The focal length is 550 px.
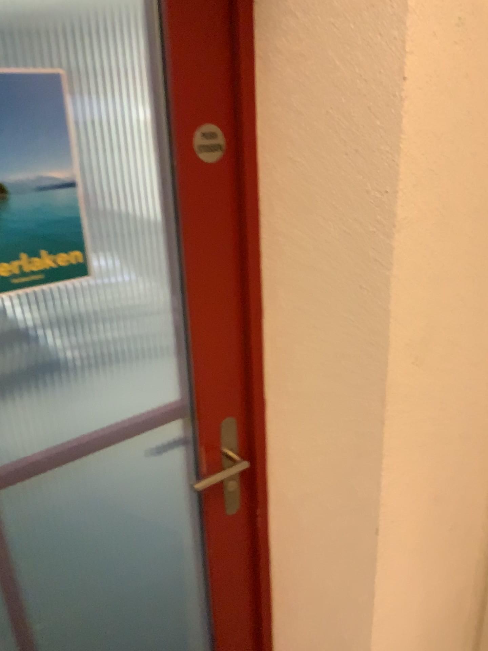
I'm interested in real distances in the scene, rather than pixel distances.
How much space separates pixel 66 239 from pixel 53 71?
0.76ft

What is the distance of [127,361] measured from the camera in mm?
2223

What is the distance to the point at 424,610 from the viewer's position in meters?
1.12

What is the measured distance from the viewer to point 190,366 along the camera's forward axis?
101 centimetres

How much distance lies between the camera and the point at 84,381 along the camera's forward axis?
232 cm

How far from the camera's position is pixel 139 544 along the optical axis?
3.65ft

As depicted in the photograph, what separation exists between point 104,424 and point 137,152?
44.5 inches

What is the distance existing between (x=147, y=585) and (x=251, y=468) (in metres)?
0.31

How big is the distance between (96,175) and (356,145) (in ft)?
4.60

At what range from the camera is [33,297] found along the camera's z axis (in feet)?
2.89

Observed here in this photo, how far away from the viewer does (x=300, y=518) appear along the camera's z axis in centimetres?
110

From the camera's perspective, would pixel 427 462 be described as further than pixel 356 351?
Yes

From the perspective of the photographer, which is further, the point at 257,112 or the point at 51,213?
the point at 257,112

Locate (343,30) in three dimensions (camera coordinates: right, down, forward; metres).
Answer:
(0.13, -0.38, 0.73)

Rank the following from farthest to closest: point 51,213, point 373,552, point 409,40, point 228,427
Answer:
point 228,427
point 373,552
point 51,213
point 409,40

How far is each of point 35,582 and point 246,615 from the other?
0.50 meters

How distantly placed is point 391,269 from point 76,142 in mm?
492

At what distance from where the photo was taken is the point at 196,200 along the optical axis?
92 centimetres

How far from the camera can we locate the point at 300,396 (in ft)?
3.29

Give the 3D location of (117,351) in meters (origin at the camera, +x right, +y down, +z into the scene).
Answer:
(-0.51, 0.13, 2.23)

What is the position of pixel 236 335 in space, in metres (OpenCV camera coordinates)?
(-0.01, 0.03, 1.05)

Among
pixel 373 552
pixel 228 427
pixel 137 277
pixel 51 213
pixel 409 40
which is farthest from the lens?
pixel 137 277

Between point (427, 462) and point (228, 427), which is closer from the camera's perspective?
point (427, 462)
